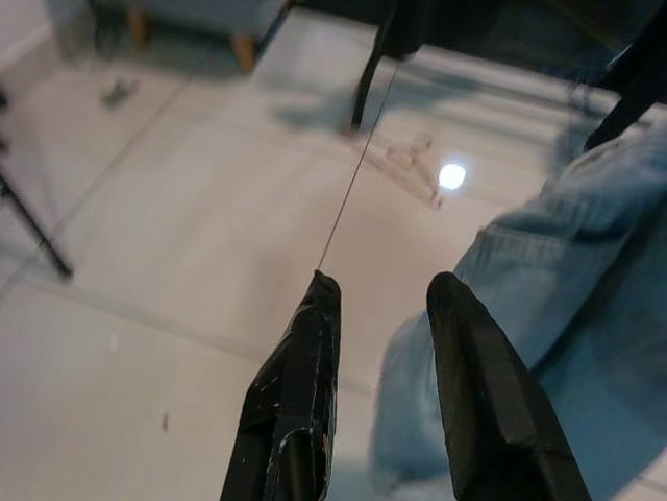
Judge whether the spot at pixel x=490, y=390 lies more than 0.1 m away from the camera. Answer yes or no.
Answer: No.
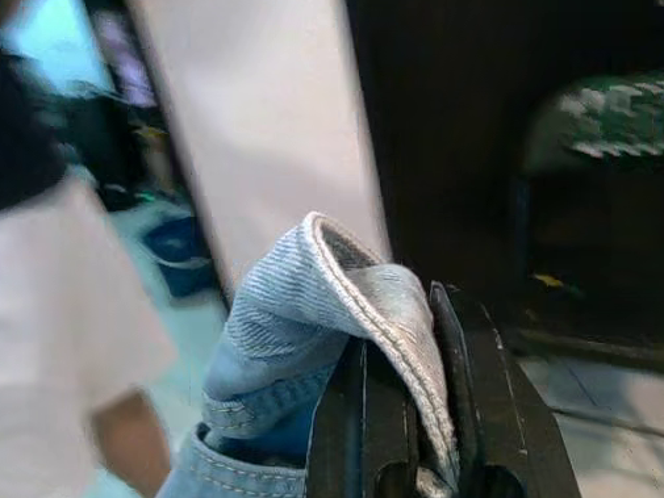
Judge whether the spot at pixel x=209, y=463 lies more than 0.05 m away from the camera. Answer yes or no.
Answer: Yes.
